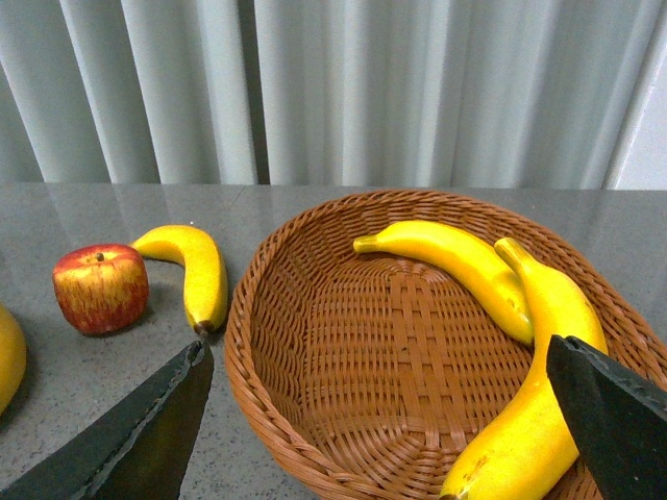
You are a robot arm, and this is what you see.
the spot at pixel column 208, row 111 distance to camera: 632 mm
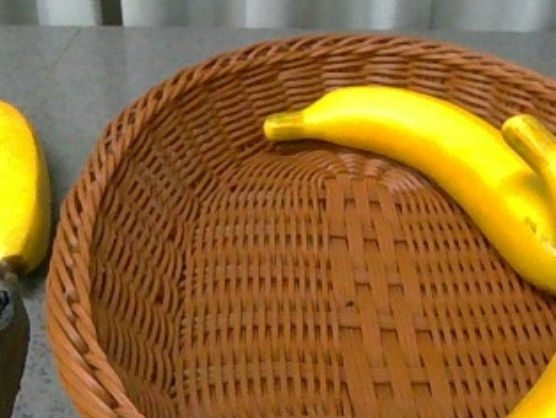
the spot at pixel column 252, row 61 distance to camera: 409 mm
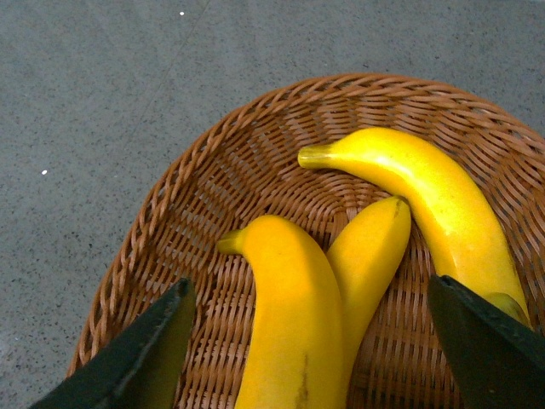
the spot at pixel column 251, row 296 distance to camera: 225 mm
